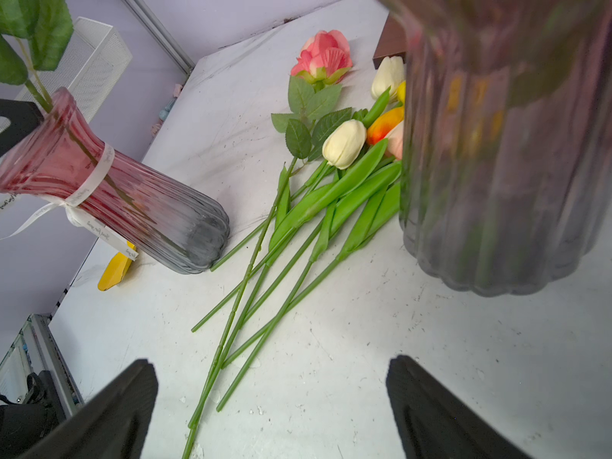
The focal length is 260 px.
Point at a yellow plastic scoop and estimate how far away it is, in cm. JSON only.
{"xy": [116, 270], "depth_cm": 45.5}
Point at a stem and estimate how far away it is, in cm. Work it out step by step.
Pixel: (284, 306)
Edges: (218, 411), (312, 262)
Size in pixels = √((312 − 218)² + (411 − 262)²) = 176 px
True size ≈ 16.7 cm
Distance = focal length × true size / size in pixels = 260 × 16.7 / 176 = 24.7 cm
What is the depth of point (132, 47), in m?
0.669
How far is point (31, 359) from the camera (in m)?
0.507
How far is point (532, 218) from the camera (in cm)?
10.9
